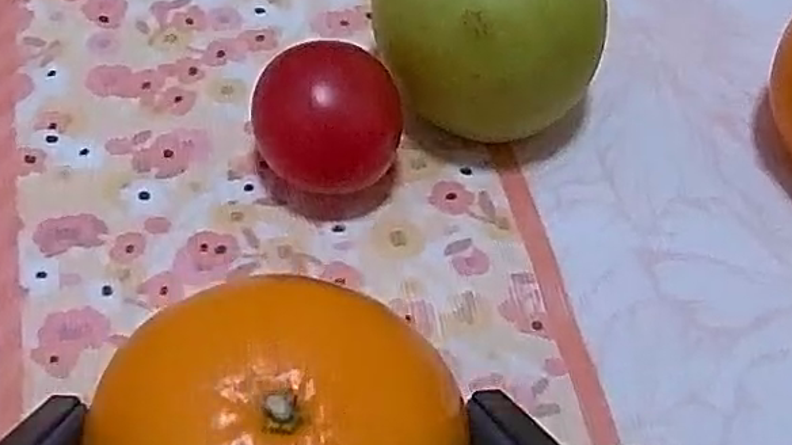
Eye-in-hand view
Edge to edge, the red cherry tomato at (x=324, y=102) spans 3cm.
